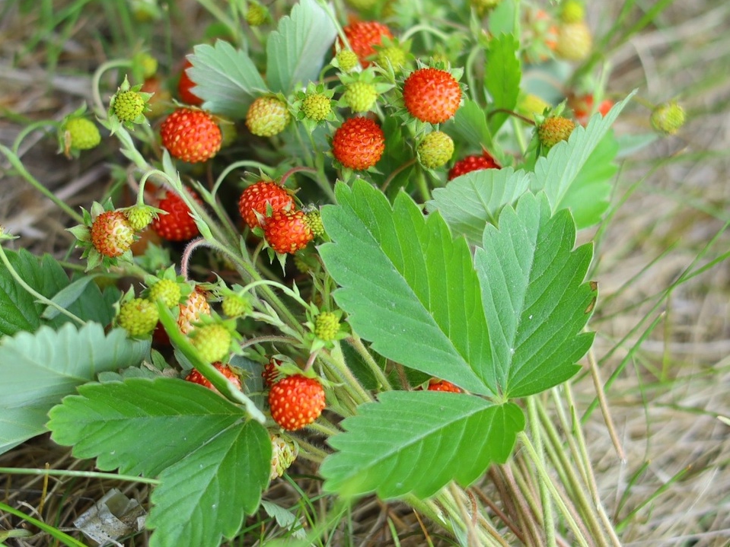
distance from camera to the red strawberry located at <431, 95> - 18.8 cm
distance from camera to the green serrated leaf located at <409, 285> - 18.5 cm
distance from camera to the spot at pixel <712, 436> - 24.5 cm
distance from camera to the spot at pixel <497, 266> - 18.8 cm
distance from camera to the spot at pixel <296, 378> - 18.0 cm
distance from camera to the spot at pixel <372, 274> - 18.6 cm
